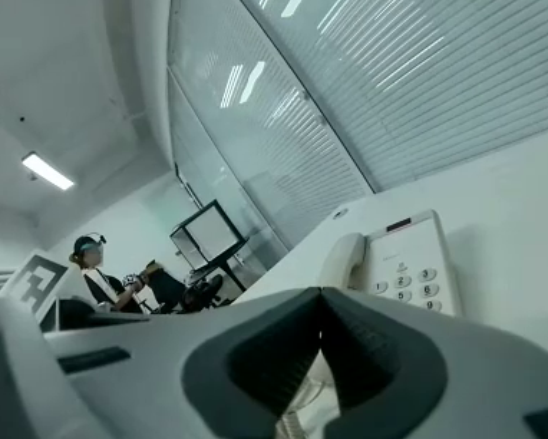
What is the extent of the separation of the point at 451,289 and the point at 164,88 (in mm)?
2677

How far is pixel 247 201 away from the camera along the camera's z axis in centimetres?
182.1

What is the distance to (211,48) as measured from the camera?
0.99m

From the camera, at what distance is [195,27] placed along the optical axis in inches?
39.60

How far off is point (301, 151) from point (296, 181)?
0.20 meters

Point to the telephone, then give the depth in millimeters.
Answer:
(411,260), 226 millimeters

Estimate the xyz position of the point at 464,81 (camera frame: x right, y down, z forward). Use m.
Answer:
(0.430, -0.305, 0.307)

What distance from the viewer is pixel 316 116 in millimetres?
694

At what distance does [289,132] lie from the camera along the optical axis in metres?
0.90

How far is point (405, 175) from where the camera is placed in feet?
1.96

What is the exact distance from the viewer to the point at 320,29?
499 mm

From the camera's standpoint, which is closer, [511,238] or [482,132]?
[511,238]

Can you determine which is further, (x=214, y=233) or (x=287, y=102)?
(x=214, y=233)

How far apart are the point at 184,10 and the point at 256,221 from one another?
1707mm

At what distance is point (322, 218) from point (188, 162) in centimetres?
238.7

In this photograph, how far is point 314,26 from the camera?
1.661ft

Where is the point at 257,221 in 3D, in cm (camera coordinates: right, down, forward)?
(-14.4, 2.0, 192.0)

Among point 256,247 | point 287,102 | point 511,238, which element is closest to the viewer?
point 511,238
